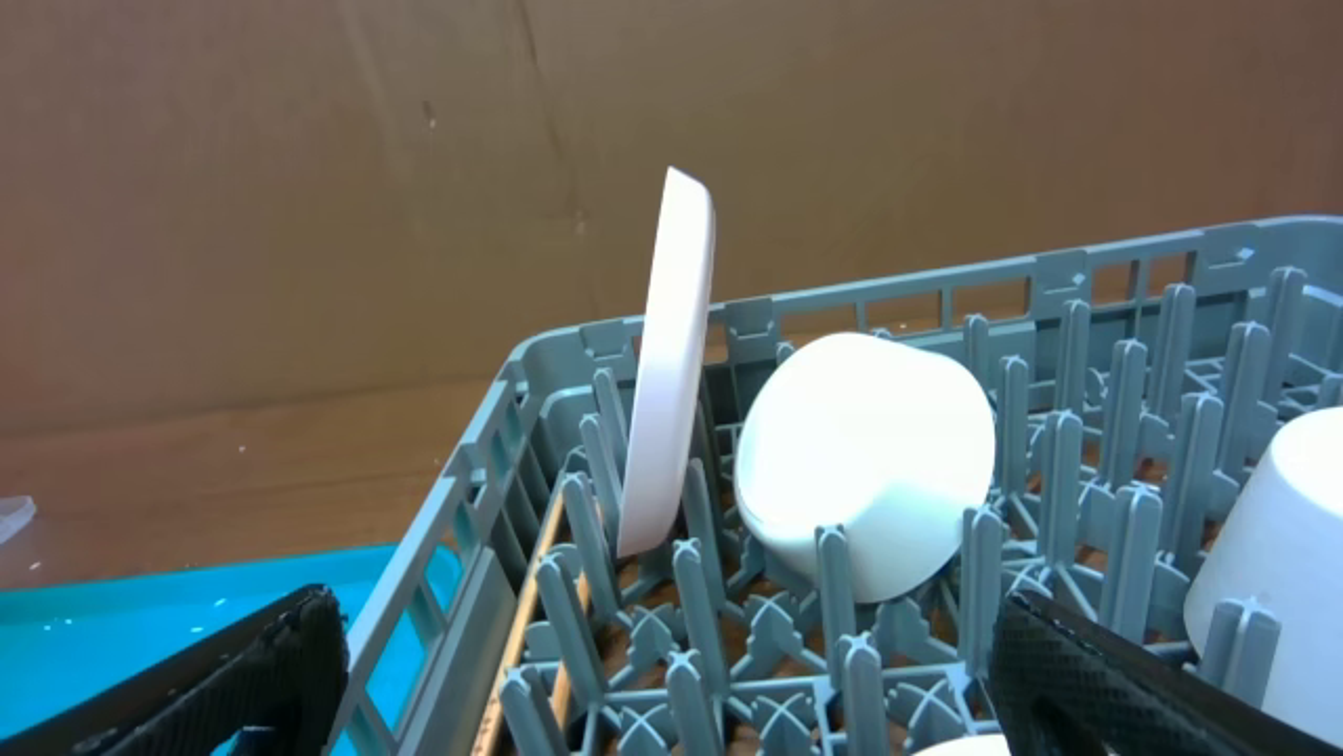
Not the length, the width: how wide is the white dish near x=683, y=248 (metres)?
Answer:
0.022 m
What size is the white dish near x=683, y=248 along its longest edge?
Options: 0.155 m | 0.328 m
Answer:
0.155 m
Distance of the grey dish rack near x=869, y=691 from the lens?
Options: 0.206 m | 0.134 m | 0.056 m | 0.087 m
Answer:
0.206 m
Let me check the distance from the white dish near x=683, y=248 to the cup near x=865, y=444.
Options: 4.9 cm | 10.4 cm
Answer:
10.4 cm
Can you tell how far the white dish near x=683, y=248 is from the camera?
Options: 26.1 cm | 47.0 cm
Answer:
26.1 cm
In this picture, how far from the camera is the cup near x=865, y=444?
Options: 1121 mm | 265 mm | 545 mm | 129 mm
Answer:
265 mm
